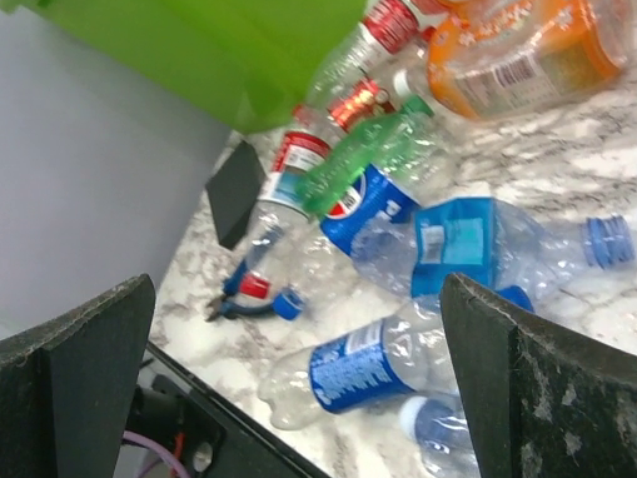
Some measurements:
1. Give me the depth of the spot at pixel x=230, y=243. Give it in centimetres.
approx. 68 cm
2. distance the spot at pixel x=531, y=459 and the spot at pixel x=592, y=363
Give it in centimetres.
approx. 2 cm
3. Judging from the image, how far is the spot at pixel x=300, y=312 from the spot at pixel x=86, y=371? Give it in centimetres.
approx. 42 cm
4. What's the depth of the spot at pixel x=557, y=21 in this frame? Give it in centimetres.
approx. 34 cm
